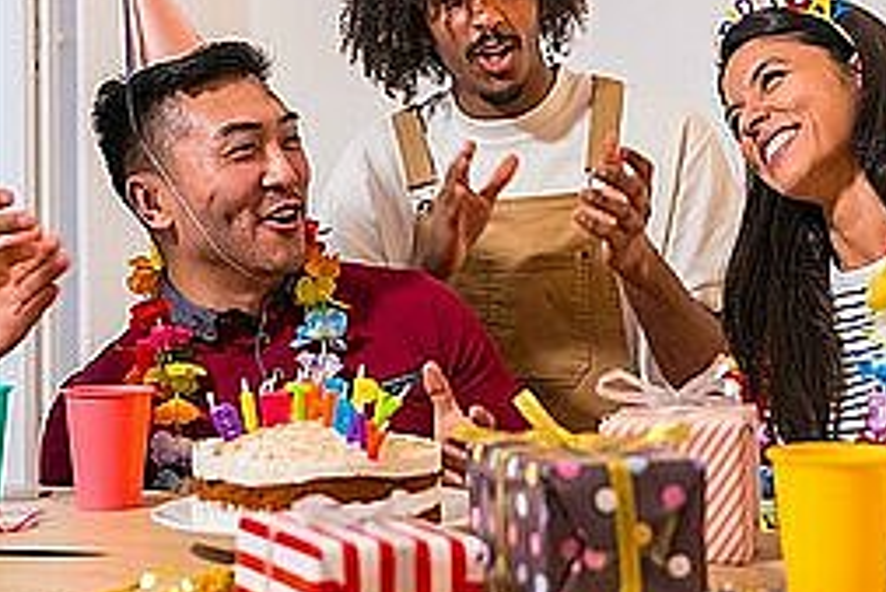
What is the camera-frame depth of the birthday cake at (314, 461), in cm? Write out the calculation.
Edge pixels: (190, 476), (441, 452)
True span parallel to the image plane ≈ 21.2 cm
Span in the image = √((441 - 190)² + (476 - 452)²) = 252 px
Focal length ≈ 2200 px
Depth = focal length × true span / span in the image = 2200 × 21.2 / 252 = 185.1 cm
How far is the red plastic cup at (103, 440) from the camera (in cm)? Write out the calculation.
Edge pixels: (106, 384), (106, 512)
True span parallel to the image plane ≈ 11.8 cm
Span in the image = 512 - 384 = 128 px
Depth = focal length × true span / span in the image = 2200 × 11.8 / 128 = 202.8 cm
